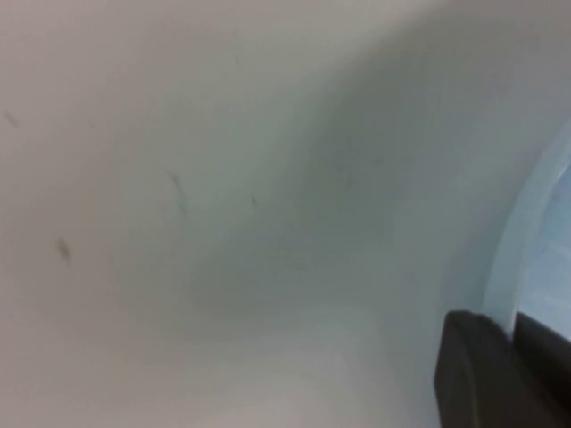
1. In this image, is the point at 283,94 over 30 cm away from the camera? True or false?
false
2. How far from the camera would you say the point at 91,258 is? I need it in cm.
14.1
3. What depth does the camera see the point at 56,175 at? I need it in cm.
14.2
